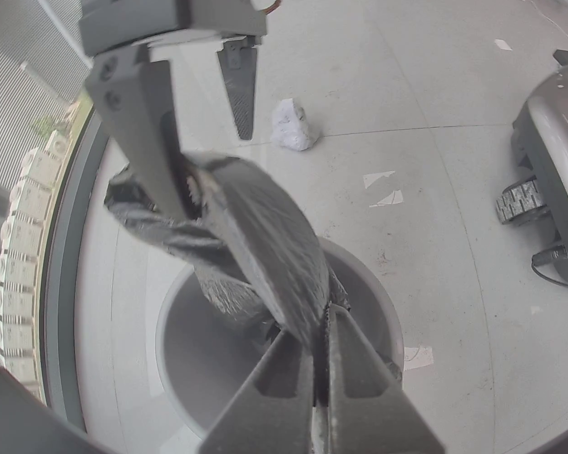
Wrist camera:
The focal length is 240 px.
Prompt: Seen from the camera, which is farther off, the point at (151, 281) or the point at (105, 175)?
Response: point at (105, 175)

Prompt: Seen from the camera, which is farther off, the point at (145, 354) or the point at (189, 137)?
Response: point at (189, 137)

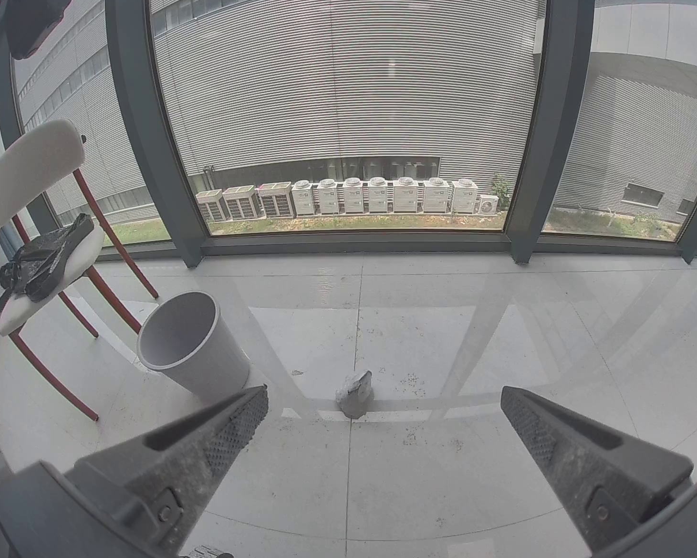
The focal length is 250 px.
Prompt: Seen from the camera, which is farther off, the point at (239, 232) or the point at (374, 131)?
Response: point at (239, 232)

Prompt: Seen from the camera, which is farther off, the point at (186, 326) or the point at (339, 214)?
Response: point at (339, 214)

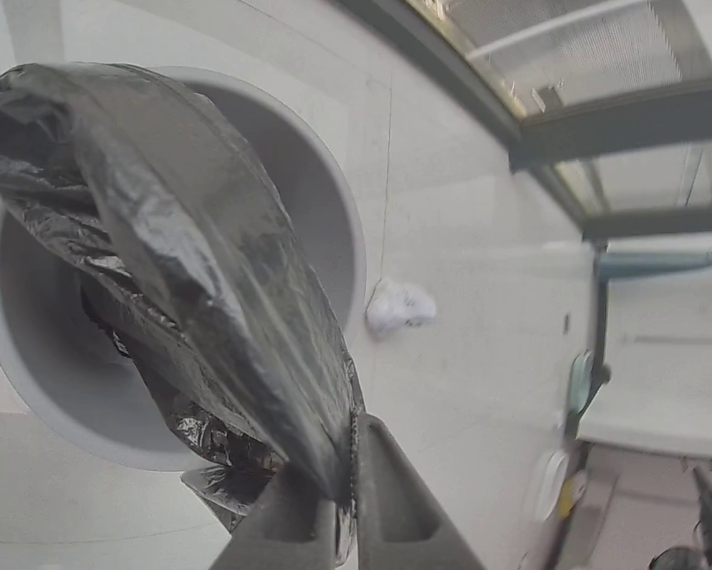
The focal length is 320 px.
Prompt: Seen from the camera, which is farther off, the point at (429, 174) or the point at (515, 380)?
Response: point at (515, 380)

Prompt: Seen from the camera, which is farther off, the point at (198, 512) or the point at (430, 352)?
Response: point at (430, 352)

